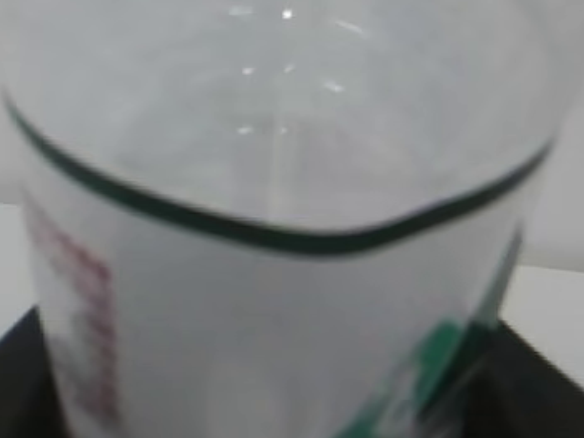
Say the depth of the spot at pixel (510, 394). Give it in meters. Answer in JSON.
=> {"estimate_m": 0.087}
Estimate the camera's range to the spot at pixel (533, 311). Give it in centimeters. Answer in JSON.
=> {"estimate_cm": 39.3}
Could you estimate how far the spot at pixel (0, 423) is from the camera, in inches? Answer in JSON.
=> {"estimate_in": 3.1}
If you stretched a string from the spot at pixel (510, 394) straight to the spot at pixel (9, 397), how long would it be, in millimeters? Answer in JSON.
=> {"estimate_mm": 51}
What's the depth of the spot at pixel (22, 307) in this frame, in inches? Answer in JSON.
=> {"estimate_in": 14.7}
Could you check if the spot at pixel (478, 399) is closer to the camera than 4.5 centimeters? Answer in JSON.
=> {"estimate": false}
